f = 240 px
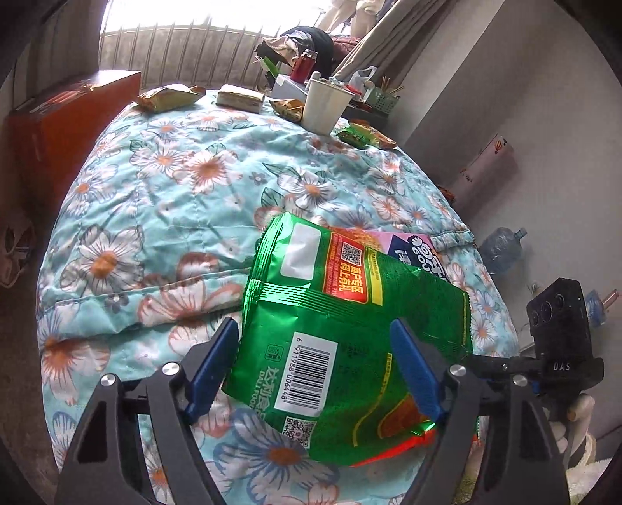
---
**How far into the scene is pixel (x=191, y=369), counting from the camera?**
The z-distance from the camera to pixel (x=191, y=369) is 7.1 centimetres.

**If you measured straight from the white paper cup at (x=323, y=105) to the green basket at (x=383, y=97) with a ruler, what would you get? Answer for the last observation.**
A straight line from the white paper cup at (x=323, y=105) to the green basket at (x=383, y=97) would be 108.0 centimetres long.

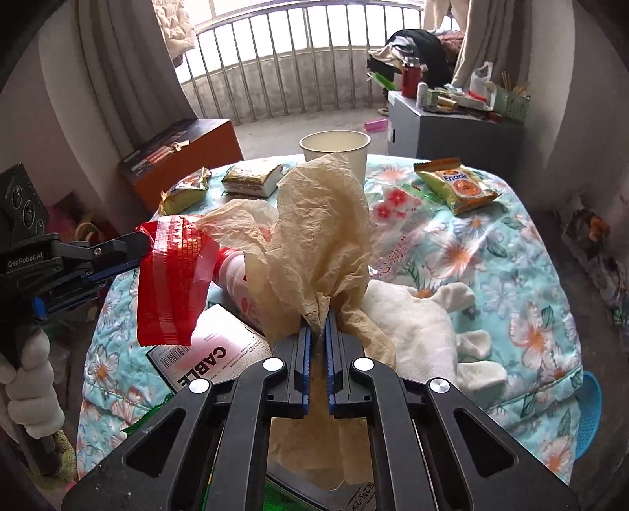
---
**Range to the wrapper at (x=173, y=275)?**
The wrapper at (x=173, y=275) lies at roughly 13.3 centimetres from the camera.

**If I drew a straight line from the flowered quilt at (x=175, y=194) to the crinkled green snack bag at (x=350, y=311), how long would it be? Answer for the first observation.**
The distance of the flowered quilt at (x=175, y=194) from the crinkled green snack bag at (x=350, y=311) is about 16.2 centimetres.

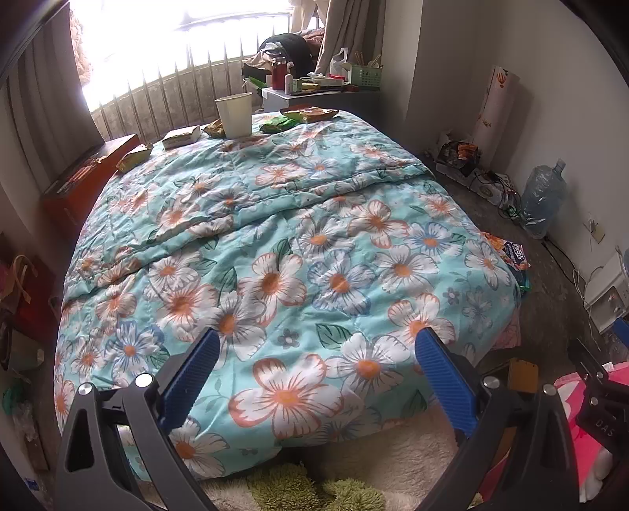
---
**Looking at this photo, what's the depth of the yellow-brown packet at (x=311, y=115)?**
The yellow-brown packet at (x=311, y=115) sits 43.8 centimetres from the camera.

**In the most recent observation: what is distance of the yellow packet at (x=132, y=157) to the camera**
From the lens, the yellow packet at (x=132, y=157) is about 36.3 centimetres away.

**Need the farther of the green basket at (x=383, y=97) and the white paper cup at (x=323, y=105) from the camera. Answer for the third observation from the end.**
Between the green basket at (x=383, y=97) and the white paper cup at (x=323, y=105), the one lying at greater depth is the green basket.

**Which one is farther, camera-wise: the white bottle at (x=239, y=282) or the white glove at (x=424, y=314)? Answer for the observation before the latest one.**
Checking the white bottle at (x=239, y=282) against the white glove at (x=424, y=314), the farther from the camera turns out to be the white bottle.

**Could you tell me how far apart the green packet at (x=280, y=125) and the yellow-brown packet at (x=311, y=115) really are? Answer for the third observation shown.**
Going straight from the green packet at (x=280, y=125) to the yellow-brown packet at (x=311, y=115) covers 7.5 centimetres.

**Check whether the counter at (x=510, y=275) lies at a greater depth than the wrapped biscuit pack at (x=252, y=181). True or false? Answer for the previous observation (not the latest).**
False.

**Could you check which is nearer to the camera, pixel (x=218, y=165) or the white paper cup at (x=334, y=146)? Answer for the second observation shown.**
Looking at pixel (x=218, y=165) and the white paper cup at (x=334, y=146), the camera sits closer to the white paper cup at (x=334, y=146).

